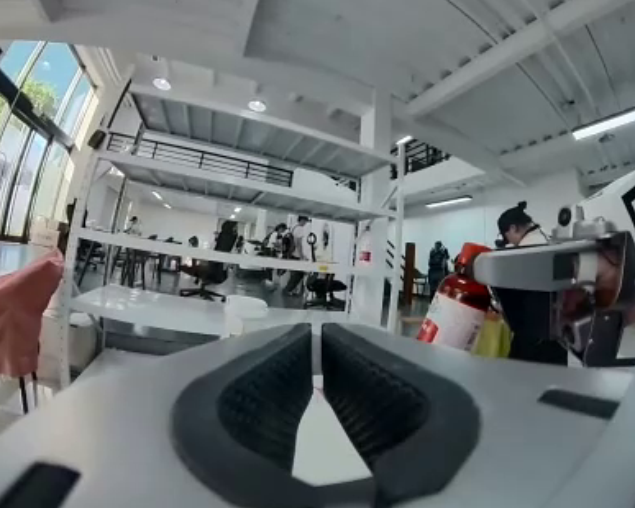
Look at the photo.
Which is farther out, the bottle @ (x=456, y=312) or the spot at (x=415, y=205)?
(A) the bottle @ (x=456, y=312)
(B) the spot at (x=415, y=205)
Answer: (B) the spot at (x=415, y=205)
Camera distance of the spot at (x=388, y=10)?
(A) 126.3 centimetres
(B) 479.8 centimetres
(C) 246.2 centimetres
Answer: (A) 126.3 centimetres
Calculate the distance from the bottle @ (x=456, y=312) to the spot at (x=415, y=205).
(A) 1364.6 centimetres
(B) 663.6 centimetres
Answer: (B) 663.6 centimetres
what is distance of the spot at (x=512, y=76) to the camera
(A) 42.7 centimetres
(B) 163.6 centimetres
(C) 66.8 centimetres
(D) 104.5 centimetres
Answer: (B) 163.6 centimetres
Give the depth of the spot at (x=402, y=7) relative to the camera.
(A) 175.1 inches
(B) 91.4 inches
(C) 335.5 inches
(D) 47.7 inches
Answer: (D) 47.7 inches
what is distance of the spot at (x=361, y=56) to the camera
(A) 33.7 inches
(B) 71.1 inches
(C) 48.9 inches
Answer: (B) 71.1 inches
